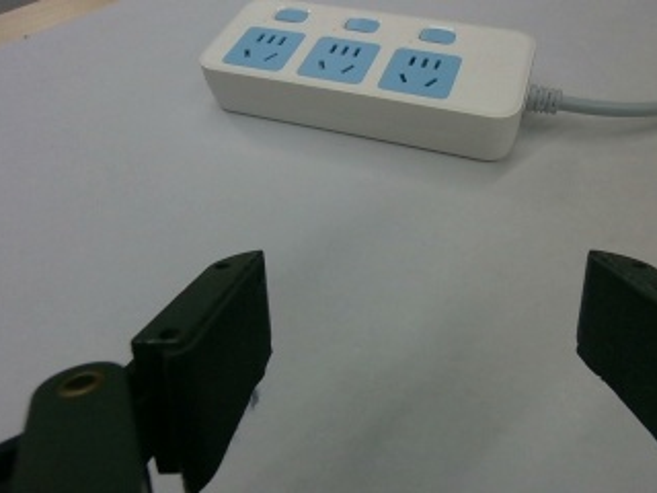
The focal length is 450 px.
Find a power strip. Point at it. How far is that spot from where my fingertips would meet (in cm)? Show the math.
Where the fingertips would meet: at (428, 276), depth ≈ 11.4 cm
Power strip: at (413, 81), depth ≈ 21.5 cm
Forward = object depth - fingertip depth = 21.5 - 11.4 = 10.1 cm
Right of the fingertips ≈ 0.2 cm
Down from the fingertips ≈ -8.7 cm
Distance = √(forward² + right² + down²) = √(10.1² + 0.2² + (-8.7)²) = 13.3 cm
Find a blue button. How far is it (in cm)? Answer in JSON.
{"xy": [434, 35], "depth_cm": 23.4}
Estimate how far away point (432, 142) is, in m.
0.221
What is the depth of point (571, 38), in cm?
28.0
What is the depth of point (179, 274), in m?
0.192
